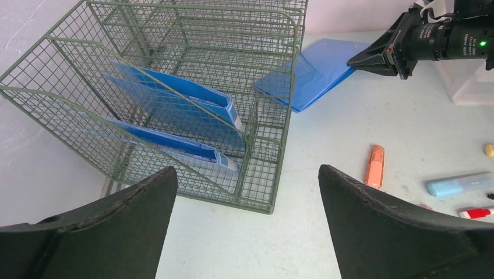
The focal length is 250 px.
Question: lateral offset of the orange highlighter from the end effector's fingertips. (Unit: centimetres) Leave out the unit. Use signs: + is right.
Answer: 21.8

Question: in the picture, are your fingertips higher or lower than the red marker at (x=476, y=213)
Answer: higher

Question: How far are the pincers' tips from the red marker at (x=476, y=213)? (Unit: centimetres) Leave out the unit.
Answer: 43.0

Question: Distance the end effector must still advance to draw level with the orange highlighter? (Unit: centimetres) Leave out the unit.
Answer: 14.4

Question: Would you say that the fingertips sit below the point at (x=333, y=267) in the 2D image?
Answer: no

